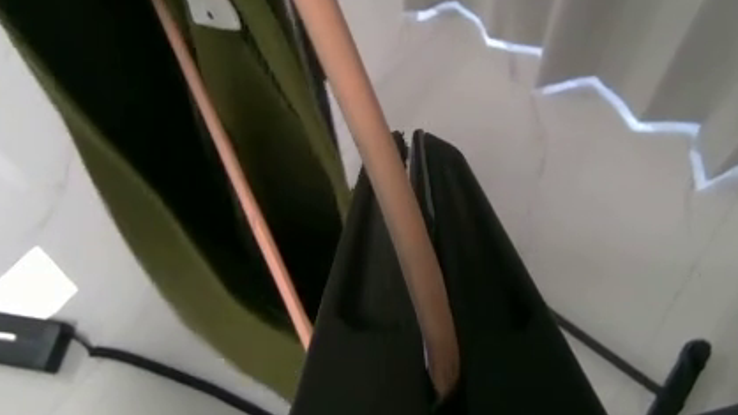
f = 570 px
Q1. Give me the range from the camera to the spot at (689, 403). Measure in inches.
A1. 42.1 inches

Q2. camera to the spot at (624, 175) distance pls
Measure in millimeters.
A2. 1283 millimeters

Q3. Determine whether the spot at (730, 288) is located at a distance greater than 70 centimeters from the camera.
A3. yes

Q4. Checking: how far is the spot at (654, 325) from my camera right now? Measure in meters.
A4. 1.138 meters

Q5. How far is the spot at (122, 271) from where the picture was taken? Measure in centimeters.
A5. 127.6 centimeters

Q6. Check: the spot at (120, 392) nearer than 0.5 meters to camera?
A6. no

